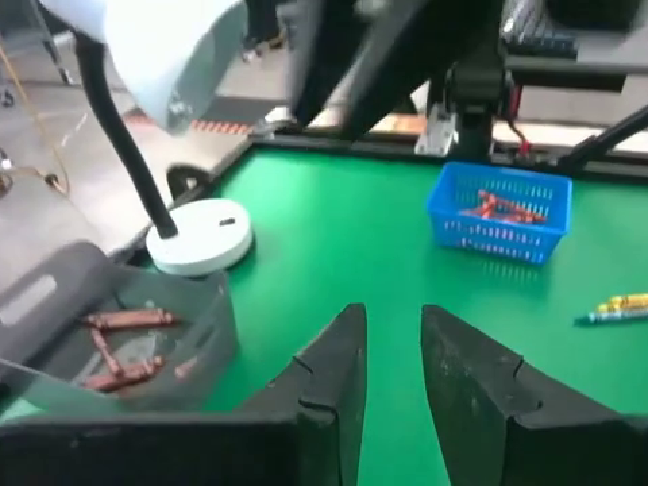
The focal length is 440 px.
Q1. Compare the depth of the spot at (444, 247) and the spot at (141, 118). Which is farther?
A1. The spot at (141, 118)

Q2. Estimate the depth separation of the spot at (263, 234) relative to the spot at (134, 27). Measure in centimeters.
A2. 23.2 centimeters

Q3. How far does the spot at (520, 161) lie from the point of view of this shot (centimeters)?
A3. 61.6 centimeters

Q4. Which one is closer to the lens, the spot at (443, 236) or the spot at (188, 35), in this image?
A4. The spot at (188, 35)

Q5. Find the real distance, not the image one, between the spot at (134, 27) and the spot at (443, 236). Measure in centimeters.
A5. 36.3 centimeters

